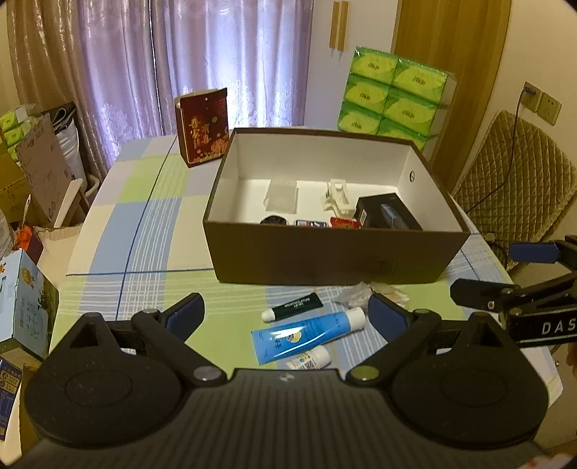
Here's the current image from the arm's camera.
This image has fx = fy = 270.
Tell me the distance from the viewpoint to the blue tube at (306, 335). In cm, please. 30.4
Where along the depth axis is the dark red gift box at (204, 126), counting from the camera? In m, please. 0.496
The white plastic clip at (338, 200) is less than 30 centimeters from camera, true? nope
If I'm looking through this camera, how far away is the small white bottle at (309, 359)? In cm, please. 26.8
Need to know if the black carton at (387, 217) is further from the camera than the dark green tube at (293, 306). yep
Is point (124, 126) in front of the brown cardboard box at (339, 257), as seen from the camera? nope
